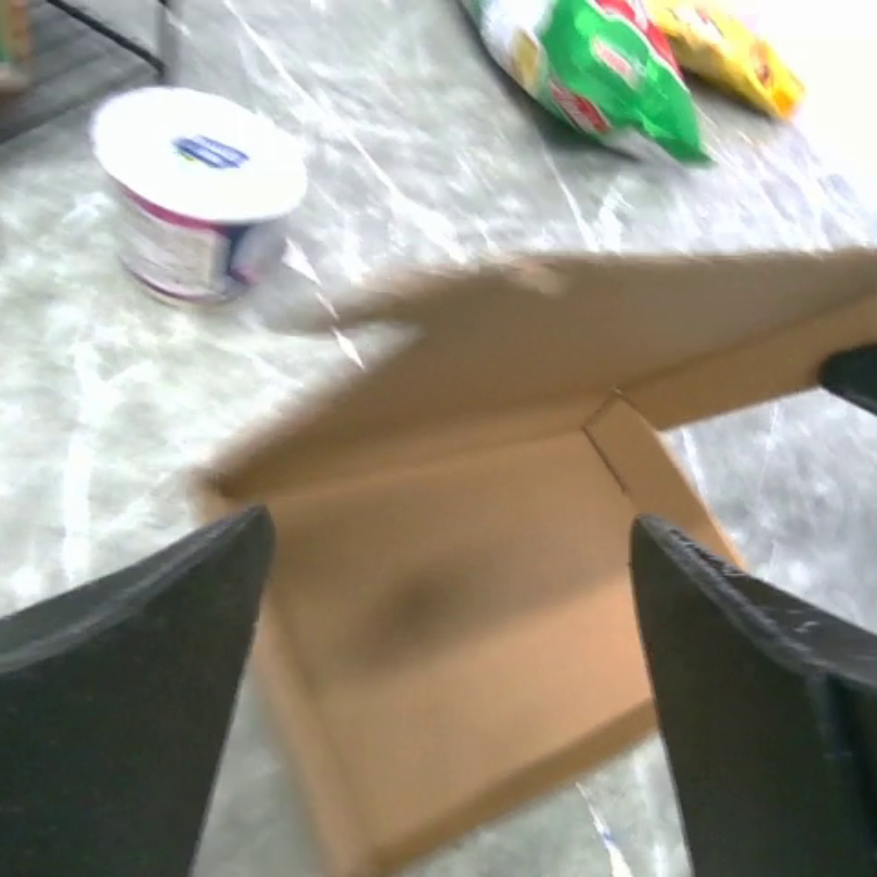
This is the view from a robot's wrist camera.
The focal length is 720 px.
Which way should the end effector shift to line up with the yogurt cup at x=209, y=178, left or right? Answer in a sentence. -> To line up with the yogurt cup at x=209, y=178, the gripper must shift left.
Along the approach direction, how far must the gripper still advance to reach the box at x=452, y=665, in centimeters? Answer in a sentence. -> Measured along the approach axis, the fingertips are short of the box at x=452, y=665 by 2.4 centimetres.
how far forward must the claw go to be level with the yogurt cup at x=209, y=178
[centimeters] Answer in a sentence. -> The approach depth from the fingertips to the yogurt cup at x=209, y=178 is about 16.5 centimetres.
